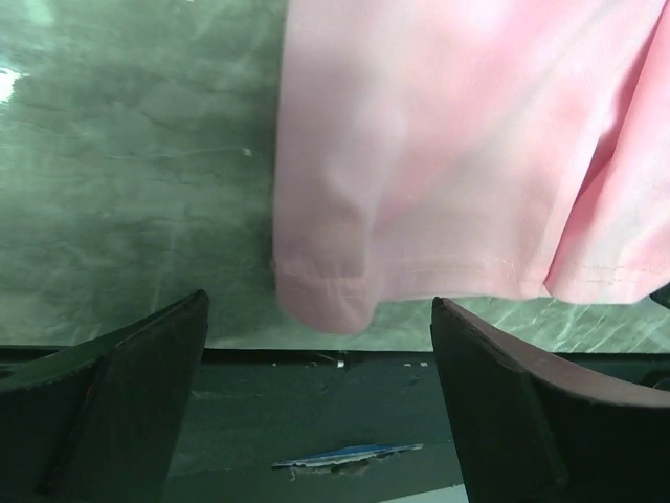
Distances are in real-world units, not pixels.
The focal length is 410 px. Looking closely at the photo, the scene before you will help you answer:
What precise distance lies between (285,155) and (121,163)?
0.161 feet

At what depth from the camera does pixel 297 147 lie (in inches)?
5.33

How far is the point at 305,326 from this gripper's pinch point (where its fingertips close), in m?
0.031

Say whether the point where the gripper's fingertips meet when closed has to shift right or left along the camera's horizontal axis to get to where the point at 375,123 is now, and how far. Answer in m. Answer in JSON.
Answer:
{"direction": "right", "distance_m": 0.020}

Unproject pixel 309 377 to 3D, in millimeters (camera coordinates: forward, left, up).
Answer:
(190, 11, -57)

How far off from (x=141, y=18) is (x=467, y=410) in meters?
0.132

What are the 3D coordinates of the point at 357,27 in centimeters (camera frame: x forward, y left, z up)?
(12.3, -0.7, 6.8)

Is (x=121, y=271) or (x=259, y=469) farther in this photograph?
(x=259, y=469)

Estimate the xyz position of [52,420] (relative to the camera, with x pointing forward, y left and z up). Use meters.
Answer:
(0.069, 0.048, -0.028)

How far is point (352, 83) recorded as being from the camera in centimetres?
13.1

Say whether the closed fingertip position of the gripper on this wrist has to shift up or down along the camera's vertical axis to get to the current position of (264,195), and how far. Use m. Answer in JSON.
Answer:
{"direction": "up", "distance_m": 0.038}

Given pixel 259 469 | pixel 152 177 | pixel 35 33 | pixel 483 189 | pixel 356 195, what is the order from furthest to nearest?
pixel 259 469 → pixel 483 189 → pixel 356 195 → pixel 152 177 → pixel 35 33

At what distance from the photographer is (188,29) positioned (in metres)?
0.108

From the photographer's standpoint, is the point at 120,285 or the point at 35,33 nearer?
the point at 35,33

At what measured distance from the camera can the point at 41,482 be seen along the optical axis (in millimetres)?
70

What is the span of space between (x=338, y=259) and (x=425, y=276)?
0.162 feet

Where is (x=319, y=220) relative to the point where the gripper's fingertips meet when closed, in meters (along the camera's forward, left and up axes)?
(0.003, -0.001, 0.030)

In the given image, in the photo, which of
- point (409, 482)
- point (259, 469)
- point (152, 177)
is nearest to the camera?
point (152, 177)

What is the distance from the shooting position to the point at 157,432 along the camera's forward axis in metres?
0.109

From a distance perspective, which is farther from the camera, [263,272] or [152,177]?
[263,272]

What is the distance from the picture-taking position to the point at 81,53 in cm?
10.3

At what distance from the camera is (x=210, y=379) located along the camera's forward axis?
0.169m

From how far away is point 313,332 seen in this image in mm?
180

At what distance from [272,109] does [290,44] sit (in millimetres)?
19

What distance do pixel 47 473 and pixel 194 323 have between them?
0.225ft

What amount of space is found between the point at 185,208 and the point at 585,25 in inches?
6.29

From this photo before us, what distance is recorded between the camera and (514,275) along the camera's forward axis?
0.196 meters
